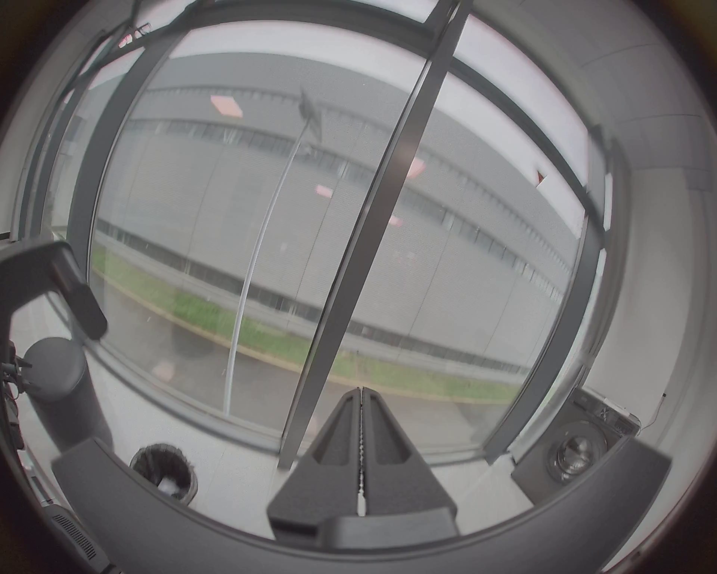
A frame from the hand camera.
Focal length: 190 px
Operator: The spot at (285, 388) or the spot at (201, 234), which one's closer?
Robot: spot at (201, 234)
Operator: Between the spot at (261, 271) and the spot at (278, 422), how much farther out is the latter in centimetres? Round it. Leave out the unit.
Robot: 12
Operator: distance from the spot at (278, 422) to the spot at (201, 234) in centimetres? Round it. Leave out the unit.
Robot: 93
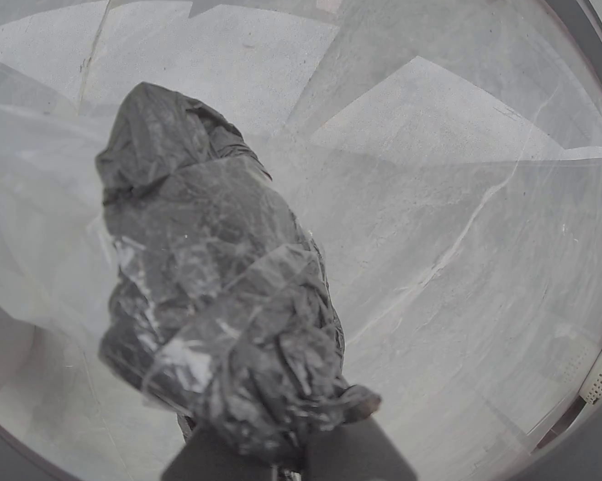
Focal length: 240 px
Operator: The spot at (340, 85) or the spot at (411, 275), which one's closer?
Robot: spot at (340, 85)
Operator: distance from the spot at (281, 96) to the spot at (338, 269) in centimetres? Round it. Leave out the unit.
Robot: 10
